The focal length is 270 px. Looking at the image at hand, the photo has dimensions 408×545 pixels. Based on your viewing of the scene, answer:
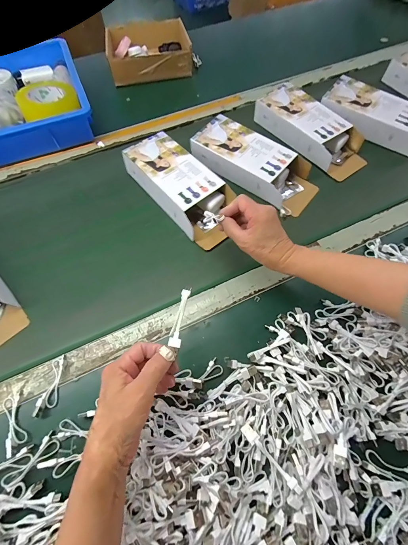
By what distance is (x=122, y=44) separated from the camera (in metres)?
0.73

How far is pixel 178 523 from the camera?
283mm

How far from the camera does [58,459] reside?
0.33 meters

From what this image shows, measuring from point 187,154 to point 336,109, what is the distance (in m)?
0.34

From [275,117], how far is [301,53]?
0.68m

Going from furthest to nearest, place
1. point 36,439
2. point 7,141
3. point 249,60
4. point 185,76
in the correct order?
point 249,60 > point 185,76 > point 7,141 > point 36,439

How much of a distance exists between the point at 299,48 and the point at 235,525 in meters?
1.34

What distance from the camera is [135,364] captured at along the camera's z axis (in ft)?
0.96

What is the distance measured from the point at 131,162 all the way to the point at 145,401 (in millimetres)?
429

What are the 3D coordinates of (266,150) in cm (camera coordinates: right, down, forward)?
(12.0, -23.4, 51.9)

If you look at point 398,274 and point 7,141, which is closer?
point 398,274

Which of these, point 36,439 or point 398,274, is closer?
point 398,274

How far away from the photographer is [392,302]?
30.9cm

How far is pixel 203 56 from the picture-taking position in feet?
3.65

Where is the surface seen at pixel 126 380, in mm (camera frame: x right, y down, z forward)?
(-78, 109, 272)

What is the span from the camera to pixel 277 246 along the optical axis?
14.60 inches

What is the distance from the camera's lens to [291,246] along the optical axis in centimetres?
37.6

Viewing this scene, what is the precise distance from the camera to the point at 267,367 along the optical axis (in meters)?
0.37

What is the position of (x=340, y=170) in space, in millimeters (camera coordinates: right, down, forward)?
(281, -209, 556)

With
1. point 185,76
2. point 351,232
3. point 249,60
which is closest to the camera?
point 351,232

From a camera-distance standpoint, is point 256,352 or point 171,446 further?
point 256,352

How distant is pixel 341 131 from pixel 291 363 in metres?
0.47

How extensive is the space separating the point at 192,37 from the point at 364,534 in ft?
4.81
